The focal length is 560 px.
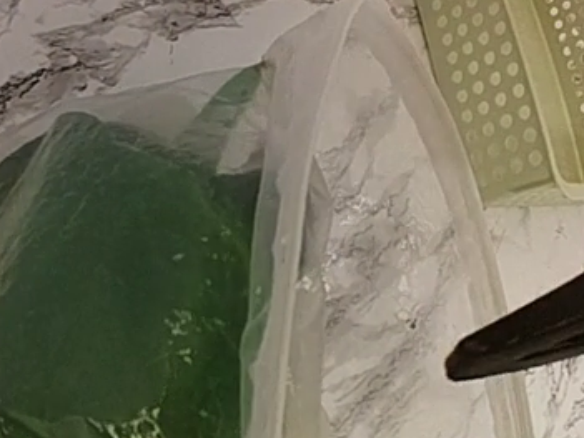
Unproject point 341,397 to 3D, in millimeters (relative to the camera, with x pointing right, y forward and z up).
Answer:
(28, 294, -96)

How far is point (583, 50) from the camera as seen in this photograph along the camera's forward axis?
0.473 metres

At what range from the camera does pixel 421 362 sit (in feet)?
1.081

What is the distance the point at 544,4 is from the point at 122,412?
55.3 centimetres

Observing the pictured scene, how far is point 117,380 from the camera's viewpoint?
4.42 inches

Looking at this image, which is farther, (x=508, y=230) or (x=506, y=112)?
(x=508, y=230)

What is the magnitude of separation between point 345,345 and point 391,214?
3.46 inches

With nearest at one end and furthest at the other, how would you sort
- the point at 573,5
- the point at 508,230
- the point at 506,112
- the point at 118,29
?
the point at 118,29, the point at 506,112, the point at 508,230, the point at 573,5

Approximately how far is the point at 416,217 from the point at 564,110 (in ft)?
0.830

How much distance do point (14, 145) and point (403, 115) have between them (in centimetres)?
24.5

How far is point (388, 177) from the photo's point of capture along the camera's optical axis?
34.7cm

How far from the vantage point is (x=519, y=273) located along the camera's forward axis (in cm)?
40.0

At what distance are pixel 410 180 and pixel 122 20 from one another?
201mm

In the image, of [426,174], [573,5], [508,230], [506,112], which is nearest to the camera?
[506,112]

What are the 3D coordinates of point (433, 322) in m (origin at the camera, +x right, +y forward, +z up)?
(0.089, 0.342, -0.065)

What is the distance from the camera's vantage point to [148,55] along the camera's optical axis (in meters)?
0.277

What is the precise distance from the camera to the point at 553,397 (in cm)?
39.7

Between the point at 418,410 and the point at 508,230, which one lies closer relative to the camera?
the point at 418,410

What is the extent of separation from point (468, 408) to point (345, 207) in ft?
0.518

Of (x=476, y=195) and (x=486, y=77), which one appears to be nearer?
(x=486, y=77)

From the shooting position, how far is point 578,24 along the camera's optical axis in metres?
0.475

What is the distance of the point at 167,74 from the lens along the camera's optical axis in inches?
11.04

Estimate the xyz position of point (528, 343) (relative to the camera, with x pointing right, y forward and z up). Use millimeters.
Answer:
(42, 93, -22)
